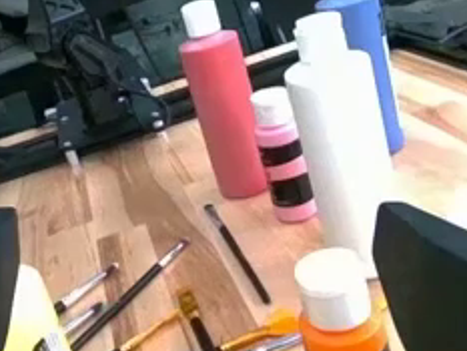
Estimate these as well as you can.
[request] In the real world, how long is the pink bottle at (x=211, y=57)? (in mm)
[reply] My estimate is 169 mm.
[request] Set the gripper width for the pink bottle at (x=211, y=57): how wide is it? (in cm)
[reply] 4.5 cm
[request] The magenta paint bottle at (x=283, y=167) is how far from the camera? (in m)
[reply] I'd estimate 0.474 m.
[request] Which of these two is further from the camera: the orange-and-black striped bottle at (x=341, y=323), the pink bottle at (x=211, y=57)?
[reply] The pink bottle is the farther one.
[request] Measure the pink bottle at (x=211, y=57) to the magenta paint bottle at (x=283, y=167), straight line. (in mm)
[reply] Straight line: 104 mm.
